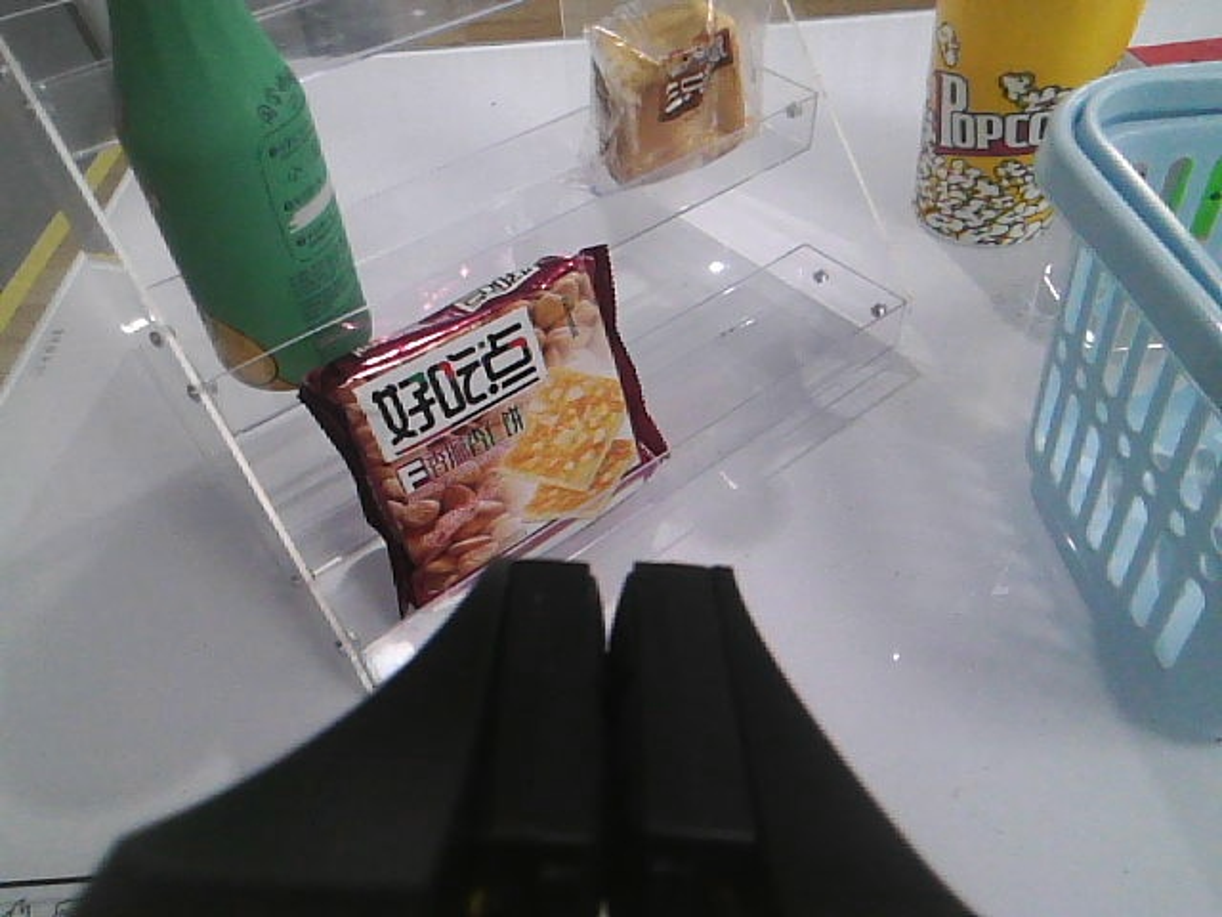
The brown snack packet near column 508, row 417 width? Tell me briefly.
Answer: Somewhere near 135 millimetres.
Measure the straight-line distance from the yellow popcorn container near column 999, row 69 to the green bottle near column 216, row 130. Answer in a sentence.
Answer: It comes to 413 millimetres.
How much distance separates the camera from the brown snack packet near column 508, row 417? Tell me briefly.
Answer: Around 401 millimetres.
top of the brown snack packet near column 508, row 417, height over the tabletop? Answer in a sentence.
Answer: It reaches 127 millimetres.
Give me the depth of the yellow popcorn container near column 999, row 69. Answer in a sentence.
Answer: Its depth is about 521 millimetres.
